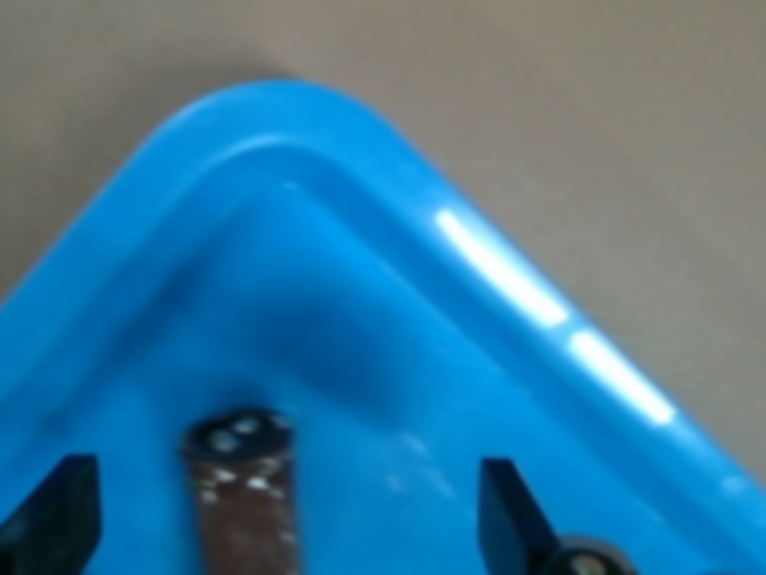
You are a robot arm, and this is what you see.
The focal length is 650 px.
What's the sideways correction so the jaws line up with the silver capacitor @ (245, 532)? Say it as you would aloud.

One centimetre left.

